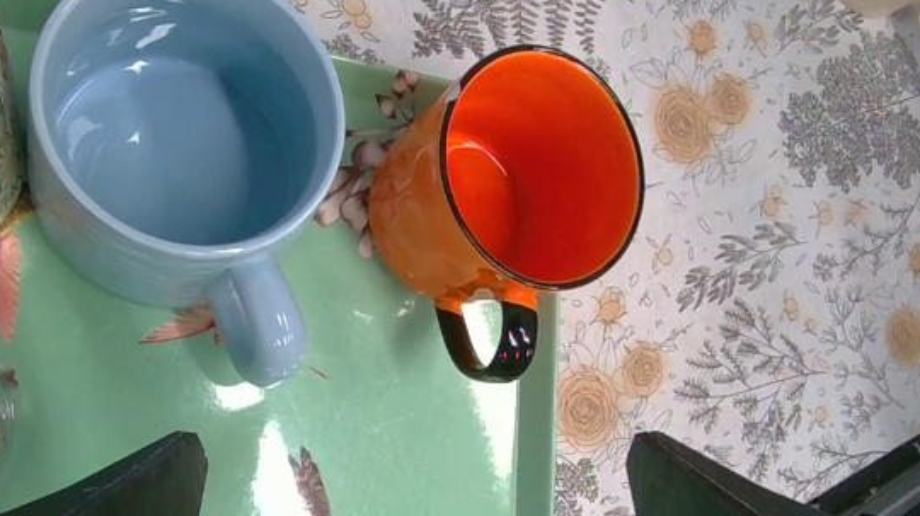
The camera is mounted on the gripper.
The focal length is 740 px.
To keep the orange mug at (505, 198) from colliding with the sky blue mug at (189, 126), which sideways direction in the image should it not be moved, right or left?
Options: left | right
left
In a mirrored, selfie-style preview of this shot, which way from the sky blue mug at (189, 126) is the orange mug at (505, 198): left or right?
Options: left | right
left
